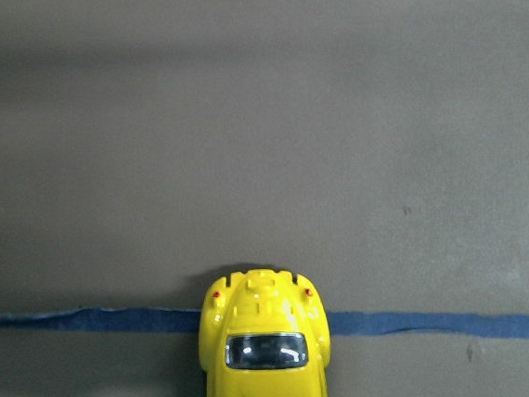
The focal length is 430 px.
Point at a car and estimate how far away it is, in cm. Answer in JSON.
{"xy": [264, 326], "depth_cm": 13.8}
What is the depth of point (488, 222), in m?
0.167
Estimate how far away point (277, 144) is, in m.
0.167
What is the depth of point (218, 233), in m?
0.169
